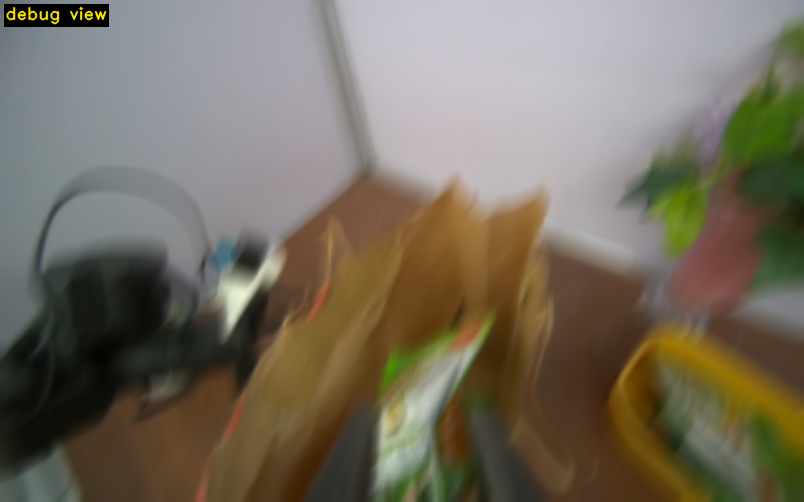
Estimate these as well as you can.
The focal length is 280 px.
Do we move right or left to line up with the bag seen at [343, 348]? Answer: left
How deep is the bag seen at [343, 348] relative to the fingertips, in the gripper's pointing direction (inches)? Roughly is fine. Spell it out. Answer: five inches
